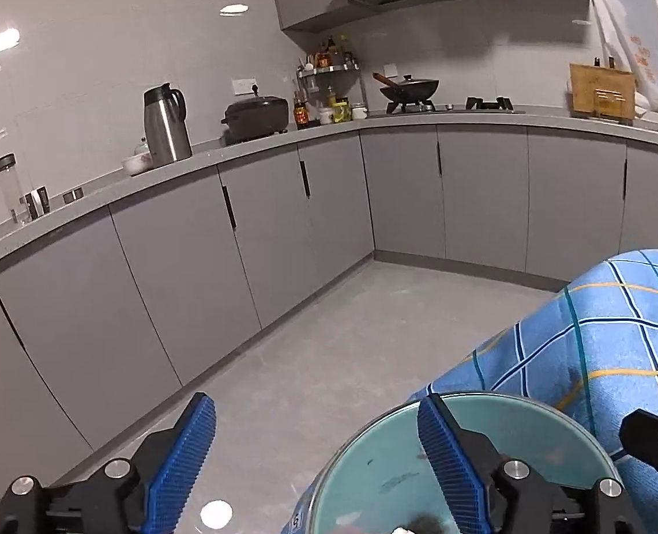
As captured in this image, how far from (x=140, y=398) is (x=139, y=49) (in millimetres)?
1518

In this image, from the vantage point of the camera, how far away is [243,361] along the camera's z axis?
132.1 centimetres

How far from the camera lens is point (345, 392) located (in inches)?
43.46

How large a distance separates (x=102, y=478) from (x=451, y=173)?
163.1 centimetres

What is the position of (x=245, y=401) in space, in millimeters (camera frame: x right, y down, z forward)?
(-283, 450, 1120)

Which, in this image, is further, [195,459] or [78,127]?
[78,127]

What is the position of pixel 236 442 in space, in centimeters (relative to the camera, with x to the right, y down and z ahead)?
(-27.6, 52.2, 94.9)

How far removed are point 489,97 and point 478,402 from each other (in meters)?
1.941

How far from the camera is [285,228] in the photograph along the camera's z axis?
4.588ft

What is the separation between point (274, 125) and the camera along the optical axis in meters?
1.522

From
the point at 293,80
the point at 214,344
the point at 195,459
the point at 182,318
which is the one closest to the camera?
the point at 195,459

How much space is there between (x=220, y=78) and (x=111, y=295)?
134.0 cm

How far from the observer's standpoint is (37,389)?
689mm

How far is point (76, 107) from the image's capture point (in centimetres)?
111.7

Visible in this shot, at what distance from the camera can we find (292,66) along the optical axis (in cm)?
201.3

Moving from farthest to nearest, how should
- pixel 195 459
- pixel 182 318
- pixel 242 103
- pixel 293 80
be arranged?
pixel 293 80 → pixel 242 103 → pixel 182 318 → pixel 195 459

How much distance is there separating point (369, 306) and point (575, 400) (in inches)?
52.56

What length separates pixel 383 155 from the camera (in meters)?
1.673

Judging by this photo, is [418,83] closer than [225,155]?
No

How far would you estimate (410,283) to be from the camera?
1.695 meters

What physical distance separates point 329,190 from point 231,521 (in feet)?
4.378

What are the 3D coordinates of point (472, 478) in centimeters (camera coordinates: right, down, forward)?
(3.5, 4.9, 6.8)

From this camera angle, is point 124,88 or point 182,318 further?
point 124,88
